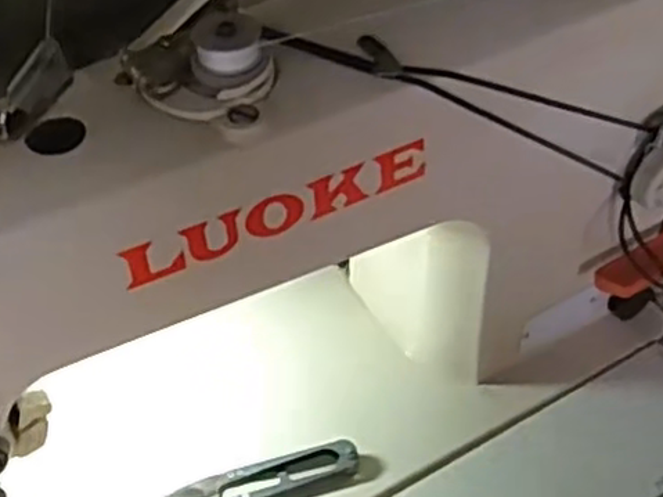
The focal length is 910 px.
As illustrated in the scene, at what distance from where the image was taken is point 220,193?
0.33 m

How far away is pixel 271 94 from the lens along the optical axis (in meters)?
0.34

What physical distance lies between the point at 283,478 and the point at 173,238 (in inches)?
7.47

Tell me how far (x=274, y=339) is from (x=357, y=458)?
3.47 inches

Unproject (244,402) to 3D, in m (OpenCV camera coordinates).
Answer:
(-0.049, 0.087, 0.505)

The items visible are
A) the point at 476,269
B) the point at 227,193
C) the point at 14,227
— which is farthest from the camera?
the point at 476,269

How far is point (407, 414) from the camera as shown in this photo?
1.616 feet

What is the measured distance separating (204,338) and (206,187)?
212mm

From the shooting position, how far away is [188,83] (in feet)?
1.12

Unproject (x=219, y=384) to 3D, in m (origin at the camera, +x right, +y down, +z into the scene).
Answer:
(-0.064, 0.077, 0.509)

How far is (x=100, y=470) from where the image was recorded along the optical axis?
0.48 meters

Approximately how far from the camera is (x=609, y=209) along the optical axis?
46.1 cm

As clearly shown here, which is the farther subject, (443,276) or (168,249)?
(443,276)

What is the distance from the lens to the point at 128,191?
310mm

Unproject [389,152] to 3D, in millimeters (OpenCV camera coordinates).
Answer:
(22, -37, 358)

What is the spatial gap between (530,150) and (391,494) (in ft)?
0.64

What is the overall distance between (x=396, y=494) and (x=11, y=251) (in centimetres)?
25.4

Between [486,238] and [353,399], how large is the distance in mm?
129

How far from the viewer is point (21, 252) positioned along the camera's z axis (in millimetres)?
303

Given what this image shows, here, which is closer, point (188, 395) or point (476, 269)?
point (476, 269)

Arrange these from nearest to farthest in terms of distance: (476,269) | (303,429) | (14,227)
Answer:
(14,227) < (476,269) < (303,429)

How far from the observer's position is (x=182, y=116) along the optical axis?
32.8 cm

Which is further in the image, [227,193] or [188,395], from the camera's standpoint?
[188,395]
